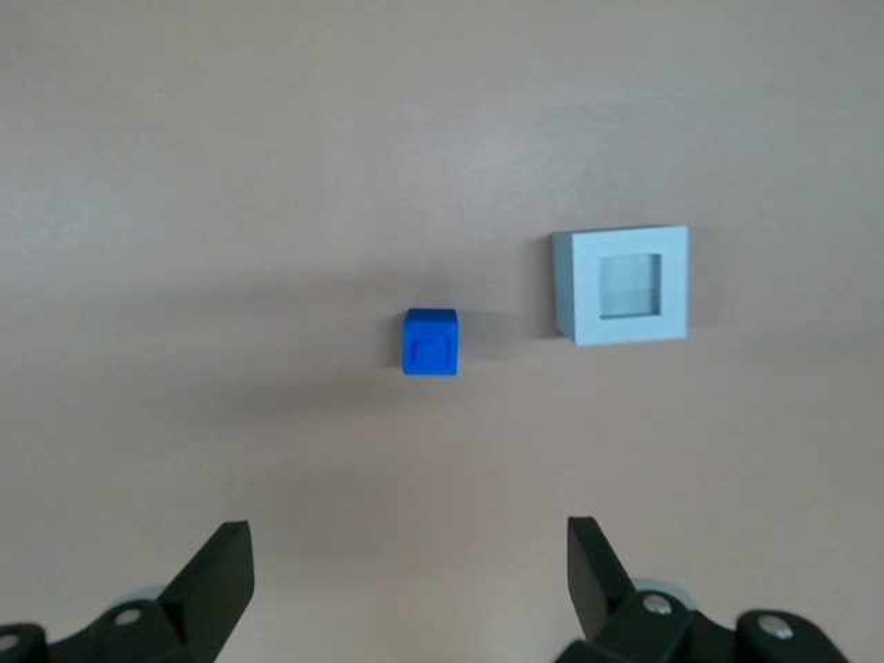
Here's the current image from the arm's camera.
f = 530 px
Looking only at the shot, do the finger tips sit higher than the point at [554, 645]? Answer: Yes
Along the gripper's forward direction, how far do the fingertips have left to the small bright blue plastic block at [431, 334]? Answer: 11.3 inches
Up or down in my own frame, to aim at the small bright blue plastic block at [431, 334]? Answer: Up
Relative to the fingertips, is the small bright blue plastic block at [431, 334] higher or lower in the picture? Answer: Higher
